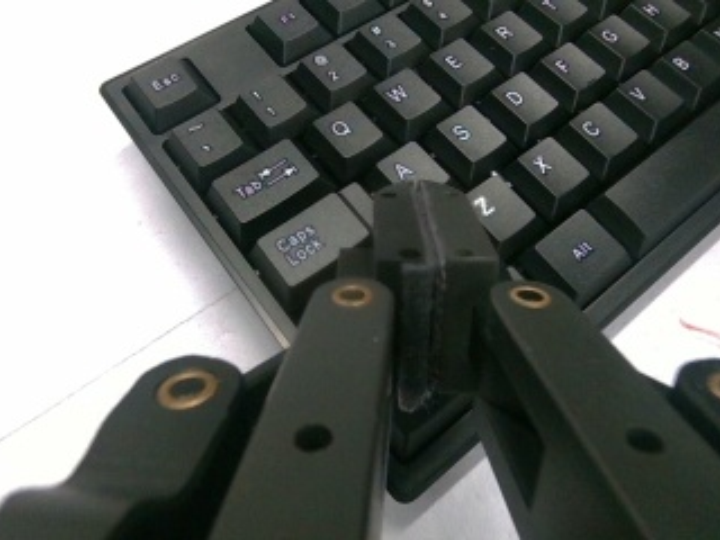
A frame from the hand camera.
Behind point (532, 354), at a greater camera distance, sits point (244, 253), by 5 centimetres.
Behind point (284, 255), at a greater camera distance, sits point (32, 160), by 4 centimetres.
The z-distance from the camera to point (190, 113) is 13 centimetres.
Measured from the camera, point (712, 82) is 13 centimetres away.
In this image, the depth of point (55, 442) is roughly 11 centimetres.
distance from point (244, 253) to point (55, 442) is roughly 6 centimetres
